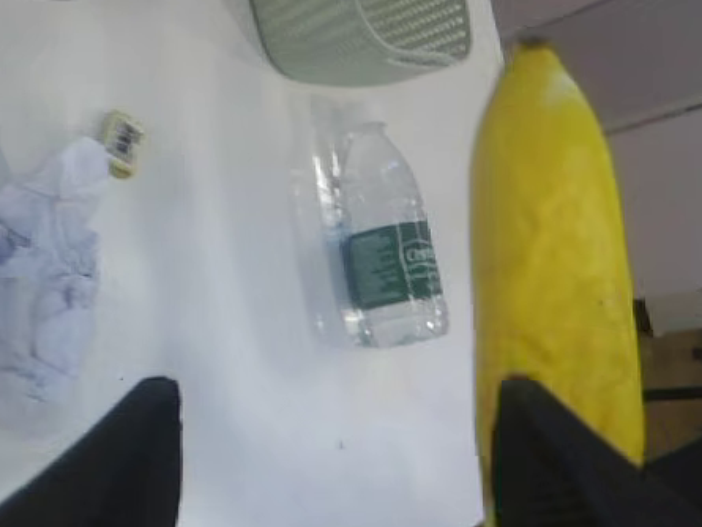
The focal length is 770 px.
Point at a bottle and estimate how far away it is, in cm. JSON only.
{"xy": [396, 308], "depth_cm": 51.1}
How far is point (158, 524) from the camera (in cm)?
10.4
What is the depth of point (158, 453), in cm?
10.3
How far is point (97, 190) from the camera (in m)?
0.351
